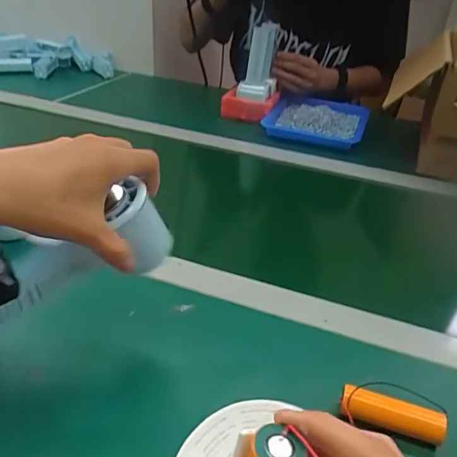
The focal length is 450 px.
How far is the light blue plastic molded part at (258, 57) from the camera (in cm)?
88.7
